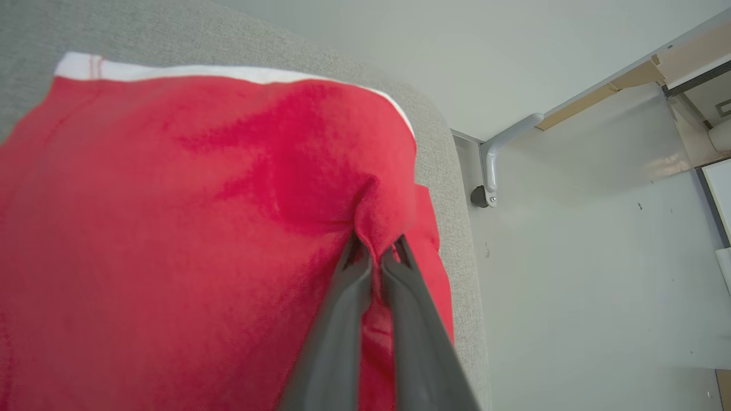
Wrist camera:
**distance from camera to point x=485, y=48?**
The camera is 531 millimeters from point x=485, y=48.

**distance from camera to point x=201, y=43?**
The camera is 196 millimeters from point x=201, y=43.

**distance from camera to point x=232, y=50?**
The camera is 208 millimeters from point x=232, y=50.

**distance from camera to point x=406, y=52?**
The camera is 555 millimeters from point x=406, y=52.

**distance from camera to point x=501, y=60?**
The camera is 552 millimeters from point x=501, y=60.

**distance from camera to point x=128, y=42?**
The camera is 169 millimeters from point x=128, y=42.

